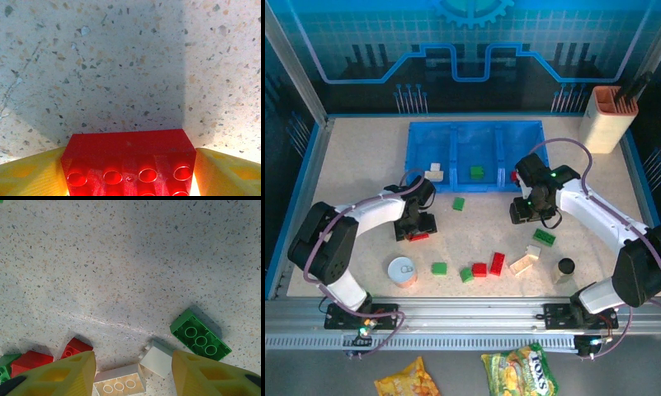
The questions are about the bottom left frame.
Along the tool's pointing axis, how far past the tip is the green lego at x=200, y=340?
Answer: 75 millimetres ahead.
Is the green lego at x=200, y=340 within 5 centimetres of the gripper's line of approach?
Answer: nope
